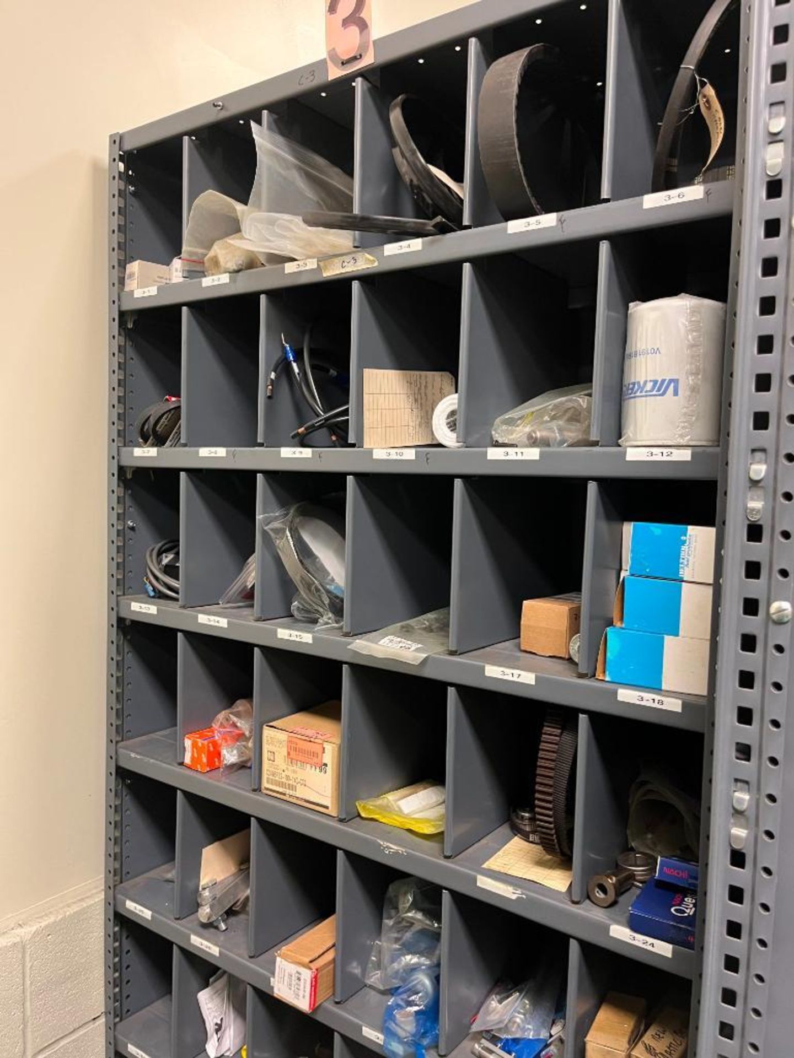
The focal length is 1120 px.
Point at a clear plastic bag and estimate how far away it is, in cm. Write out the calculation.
Location: (312, 556)
Edges: (302, 502), (326, 626)
Apparent span = √((326 - 302)² + (626 - 502)²) = 126 px
Physical span ≈ 19.1 cm
Distance from the camera = focal length · physical span / apparent span = 1120 · 19.1 / 126 = 169.8 cm
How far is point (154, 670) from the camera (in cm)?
195.9
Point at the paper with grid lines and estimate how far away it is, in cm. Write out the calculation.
Location: (401, 406)
Edges: (364, 436), (447, 371)
Apparent span = √((447 - 364)² + (436 - 371)²) = 105 px
Physical span ≈ 14.9 cm
Distance from the camera = focal length · physical span / apparent span = 1120 · 14.9 / 105 = 158.9 cm
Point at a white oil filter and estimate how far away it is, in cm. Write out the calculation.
Location: (674, 371)
Edges: (666, 443), (681, 294)
Apparent span = √((681 - 666)² + (443 - 294)²) = 150 px
Physical span ≈ 17.6 cm
Distance from the camera = focal length · physical span / apparent span = 1120 · 17.6 / 150 = 131.4 cm
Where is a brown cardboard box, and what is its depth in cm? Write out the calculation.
Location: (304, 757)
Edges: (301, 804), (309, 709)
Apparent span = √((309 - 301)² + (804 - 709)²) = 95 px
Physical span ≈ 14.2 cm
Distance from the camera = focal length · physical span / apparent span = 1120 · 14.2 / 95 = 167.4 cm
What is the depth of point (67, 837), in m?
1.872
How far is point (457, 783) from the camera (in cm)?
148.0
